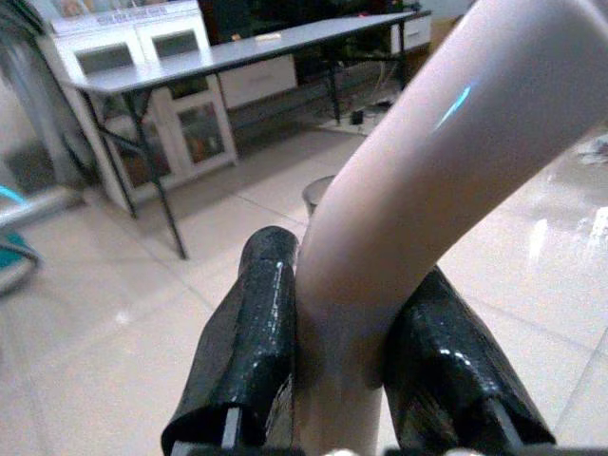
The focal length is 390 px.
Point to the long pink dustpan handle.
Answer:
[456,123]

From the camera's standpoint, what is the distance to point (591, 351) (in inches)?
36.03

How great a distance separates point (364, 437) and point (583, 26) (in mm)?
98

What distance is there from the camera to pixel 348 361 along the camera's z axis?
0.070 meters

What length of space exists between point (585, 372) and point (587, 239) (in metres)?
0.524

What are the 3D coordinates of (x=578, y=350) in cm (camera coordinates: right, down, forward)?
(66.2, 30.6, 92.1)

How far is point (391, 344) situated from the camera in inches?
2.61

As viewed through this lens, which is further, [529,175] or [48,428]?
[48,428]

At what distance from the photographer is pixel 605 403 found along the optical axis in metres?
0.825

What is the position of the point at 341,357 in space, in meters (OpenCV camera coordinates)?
(0.007, 0.024, 0.069)

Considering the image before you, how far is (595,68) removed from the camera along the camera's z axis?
3.04 inches

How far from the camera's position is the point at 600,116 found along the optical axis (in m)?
0.085

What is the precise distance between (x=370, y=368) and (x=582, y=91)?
72 millimetres

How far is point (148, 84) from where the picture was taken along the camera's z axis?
1191 mm

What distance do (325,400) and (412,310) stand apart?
0.026 meters

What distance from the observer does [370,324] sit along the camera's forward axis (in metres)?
0.066

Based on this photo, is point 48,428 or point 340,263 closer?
point 340,263
